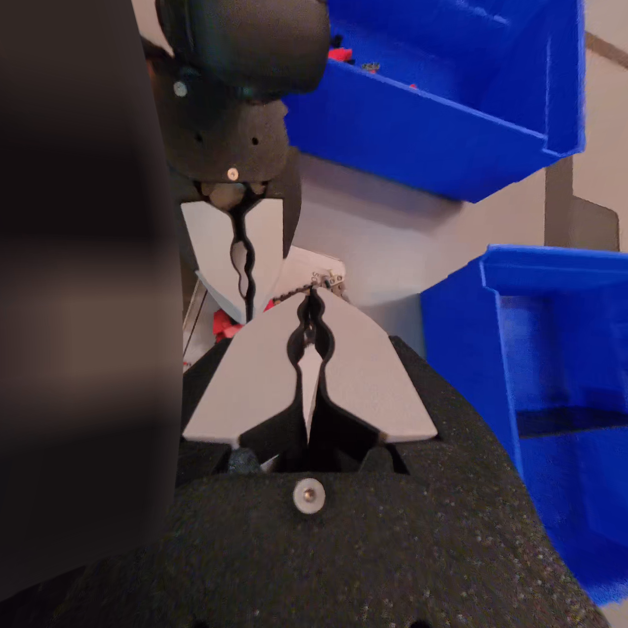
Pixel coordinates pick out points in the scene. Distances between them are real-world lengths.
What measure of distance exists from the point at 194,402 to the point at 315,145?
275 mm

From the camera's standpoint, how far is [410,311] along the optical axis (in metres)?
0.28

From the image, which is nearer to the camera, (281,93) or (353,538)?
(353,538)

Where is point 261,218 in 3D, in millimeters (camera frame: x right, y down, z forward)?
(-35, -63, 174)

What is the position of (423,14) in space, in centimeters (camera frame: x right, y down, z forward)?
(12.1, -33.4, 29.3)

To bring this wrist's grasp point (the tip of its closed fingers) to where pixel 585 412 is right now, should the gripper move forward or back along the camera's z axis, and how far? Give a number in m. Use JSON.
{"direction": "forward", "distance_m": 0.124}

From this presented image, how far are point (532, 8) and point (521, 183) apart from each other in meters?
0.17

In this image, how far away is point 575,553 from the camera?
25.8 cm

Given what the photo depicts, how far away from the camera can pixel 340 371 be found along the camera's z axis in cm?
8.1

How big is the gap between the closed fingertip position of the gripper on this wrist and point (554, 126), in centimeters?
28.5

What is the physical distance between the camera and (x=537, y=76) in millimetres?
262

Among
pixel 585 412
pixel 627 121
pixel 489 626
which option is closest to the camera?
pixel 489 626

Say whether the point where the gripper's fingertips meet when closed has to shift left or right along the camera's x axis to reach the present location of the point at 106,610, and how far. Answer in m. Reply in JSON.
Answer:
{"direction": "left", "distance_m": 0.028}

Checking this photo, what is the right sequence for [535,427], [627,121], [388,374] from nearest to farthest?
[388,374], [535,427], [627,121]

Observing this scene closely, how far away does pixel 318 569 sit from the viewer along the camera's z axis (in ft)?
0.14

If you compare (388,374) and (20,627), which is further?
(388,374)

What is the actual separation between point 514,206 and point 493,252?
21.2 centimetres

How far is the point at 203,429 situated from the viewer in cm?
6.5

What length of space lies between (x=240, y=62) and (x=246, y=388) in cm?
9.1

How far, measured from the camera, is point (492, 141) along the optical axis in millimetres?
216

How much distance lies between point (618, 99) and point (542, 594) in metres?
0.70

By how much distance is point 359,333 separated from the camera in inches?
3.81

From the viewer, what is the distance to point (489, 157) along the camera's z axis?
0.23 meters

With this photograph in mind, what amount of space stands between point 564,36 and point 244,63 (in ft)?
1.18

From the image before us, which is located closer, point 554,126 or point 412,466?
point 412,466

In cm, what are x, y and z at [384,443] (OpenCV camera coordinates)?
(1.7, 3.1, 6.3)

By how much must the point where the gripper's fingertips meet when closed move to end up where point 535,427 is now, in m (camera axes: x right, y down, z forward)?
(0.189, 0.106, 0.079)
